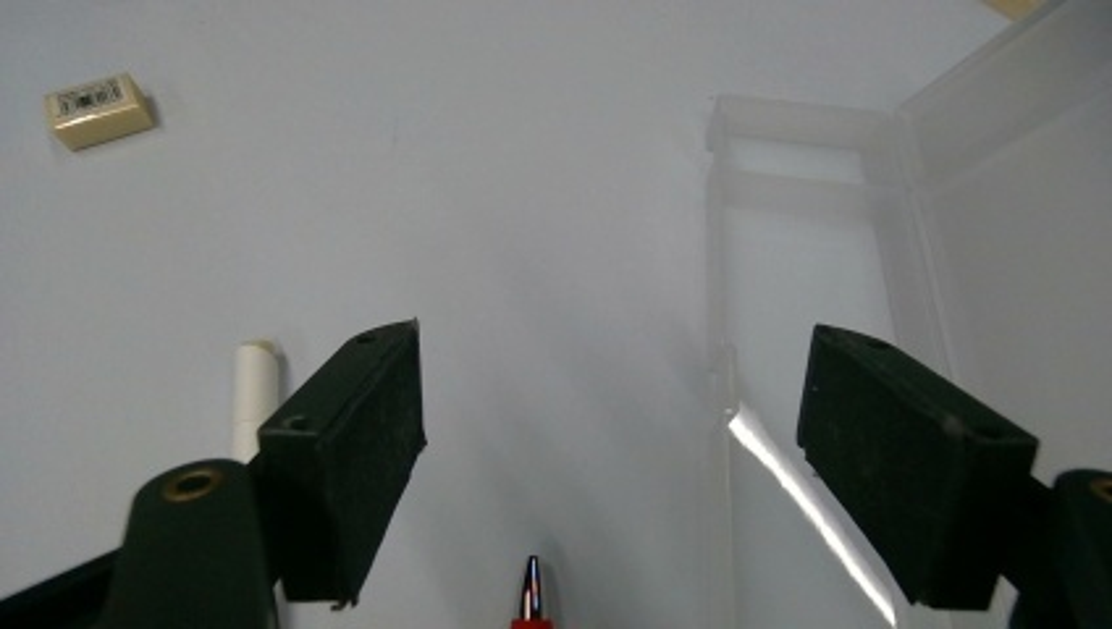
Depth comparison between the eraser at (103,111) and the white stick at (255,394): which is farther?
eraser
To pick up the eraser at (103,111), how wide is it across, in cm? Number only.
2.6
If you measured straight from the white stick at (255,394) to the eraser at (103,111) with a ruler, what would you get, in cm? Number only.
14.9
